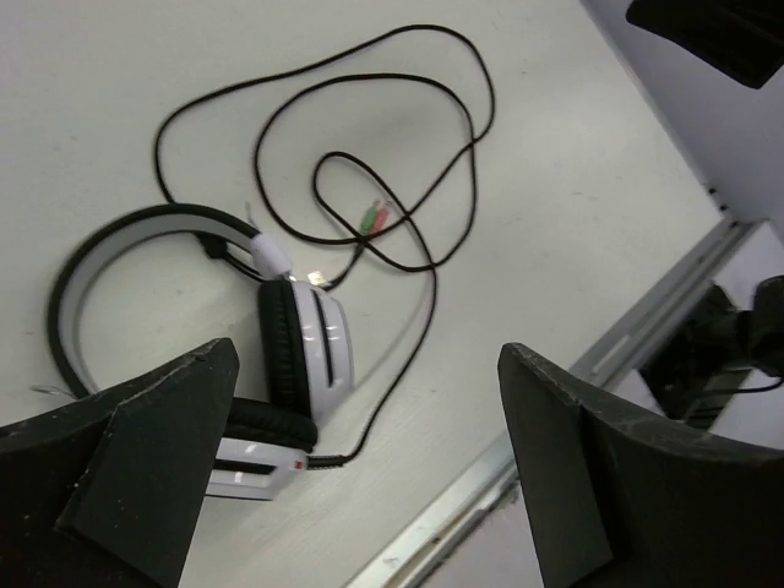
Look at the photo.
If the white headband at <123, 233> and the plug at <377, 217> traded places in a tray, with the plug at <377, 217> moving to where the white headband at <123, 233> is, which way in the image would the plug at <377, 217> move, right or left?
Answer:
Left
If the image were flipped so that up becomes down, which side of the white headband at <123, 233> would the plug at <377, 217> be on, right or left?
Answer:
Right
To push the earcups at <300, 349> away from the gripper, which side of it should your hand go on, left or right, as seen from the camera?
Answer:
Right
In a depth visualization where nearer surfaces are drawn brighter, which would appear darker, the plug at <377, 217> or the earcups at <300, 349>?
Answer:
The plug
